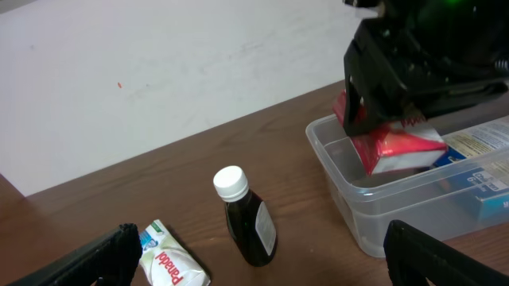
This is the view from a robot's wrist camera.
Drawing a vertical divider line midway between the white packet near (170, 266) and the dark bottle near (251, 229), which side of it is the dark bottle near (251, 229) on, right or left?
Right

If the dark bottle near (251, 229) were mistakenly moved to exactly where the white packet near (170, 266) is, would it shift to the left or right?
Left

